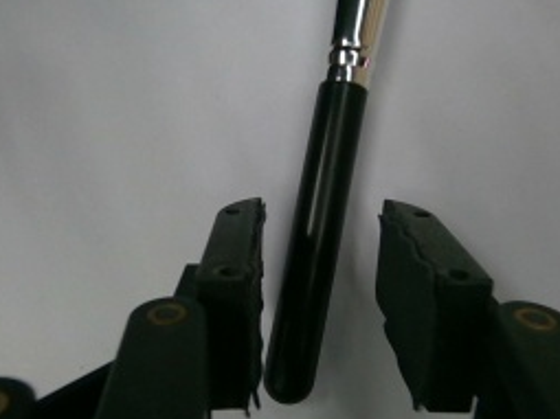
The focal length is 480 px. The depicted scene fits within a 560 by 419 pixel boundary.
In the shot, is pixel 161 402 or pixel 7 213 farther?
pixel 7 213

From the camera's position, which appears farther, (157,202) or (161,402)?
(157,202)

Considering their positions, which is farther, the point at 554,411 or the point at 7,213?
the point at 7,213

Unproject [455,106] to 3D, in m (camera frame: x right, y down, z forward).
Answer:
(0.044, -0.026, 0.119)

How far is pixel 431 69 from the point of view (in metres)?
0.121

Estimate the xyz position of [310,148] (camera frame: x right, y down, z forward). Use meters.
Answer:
(0.007, -0.015, 0.114)

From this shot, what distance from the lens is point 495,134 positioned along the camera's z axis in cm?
11.8

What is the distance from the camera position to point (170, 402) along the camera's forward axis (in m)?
0.052

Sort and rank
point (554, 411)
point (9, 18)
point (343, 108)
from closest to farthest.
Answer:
point (554, 411) < point (343, 108) < point (9, 18)

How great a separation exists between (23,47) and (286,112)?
3.12 inches

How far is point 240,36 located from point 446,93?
0.183 ft

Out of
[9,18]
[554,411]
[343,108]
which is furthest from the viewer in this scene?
[9,18]

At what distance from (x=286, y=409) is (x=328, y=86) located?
78 mm

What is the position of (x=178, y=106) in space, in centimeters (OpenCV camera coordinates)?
(-2.7, -2.8, 12.7)

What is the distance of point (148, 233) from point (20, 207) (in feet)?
0.123

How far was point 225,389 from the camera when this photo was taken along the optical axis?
7.4 centimetres

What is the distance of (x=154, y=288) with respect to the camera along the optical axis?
123mm

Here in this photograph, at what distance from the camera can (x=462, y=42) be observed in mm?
121

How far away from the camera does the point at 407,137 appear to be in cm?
12.0

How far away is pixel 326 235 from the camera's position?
10.6cm

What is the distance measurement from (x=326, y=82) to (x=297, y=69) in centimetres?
1.4

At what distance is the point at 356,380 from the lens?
11.5cm

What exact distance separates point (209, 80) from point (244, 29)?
0.66 inches
